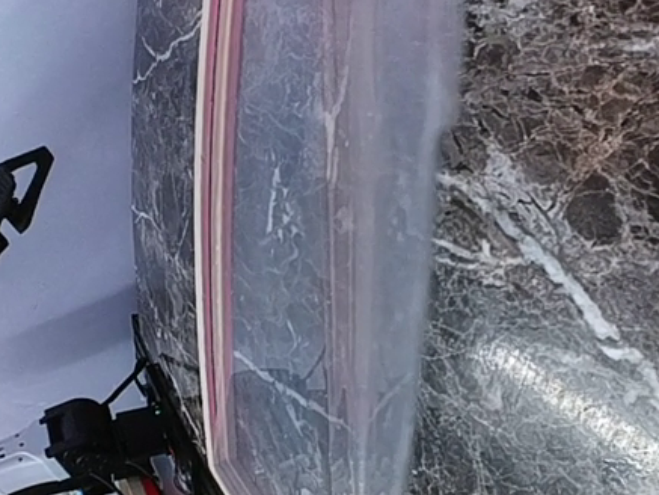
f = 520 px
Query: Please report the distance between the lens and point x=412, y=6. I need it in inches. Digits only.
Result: 6.3
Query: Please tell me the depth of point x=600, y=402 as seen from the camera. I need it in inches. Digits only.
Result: 4.7
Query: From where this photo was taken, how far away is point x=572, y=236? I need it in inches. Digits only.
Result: 4.8
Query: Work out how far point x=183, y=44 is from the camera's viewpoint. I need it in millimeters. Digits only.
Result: 389
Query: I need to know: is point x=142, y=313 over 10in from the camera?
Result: Yes.
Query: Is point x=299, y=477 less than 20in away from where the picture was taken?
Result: Yes.
